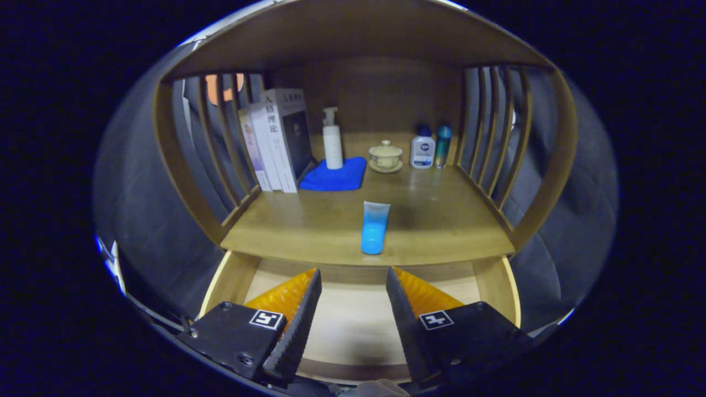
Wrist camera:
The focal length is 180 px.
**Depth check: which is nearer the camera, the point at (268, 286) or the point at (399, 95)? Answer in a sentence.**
In this photo, of the point at (268, 286) and the point at (399, 95), the one closer to the camera is the point at (268, 286).

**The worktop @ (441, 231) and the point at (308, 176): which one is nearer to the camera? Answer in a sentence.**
Between the worktop @ (441, 231) and the point at (308, 176), the one more in the foreground is the worktop @ (441, 231).

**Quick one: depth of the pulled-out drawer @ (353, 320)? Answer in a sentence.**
The camera's distance to the pulled-out drawer @ (353, 320) comes out to 23.9 centimetres.

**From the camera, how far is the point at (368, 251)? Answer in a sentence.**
Relative to the camera, the point at (368, 251) sits at a depth of 22.9 centimetres.

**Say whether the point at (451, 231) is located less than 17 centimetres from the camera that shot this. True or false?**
false

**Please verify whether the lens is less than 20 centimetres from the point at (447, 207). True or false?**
false

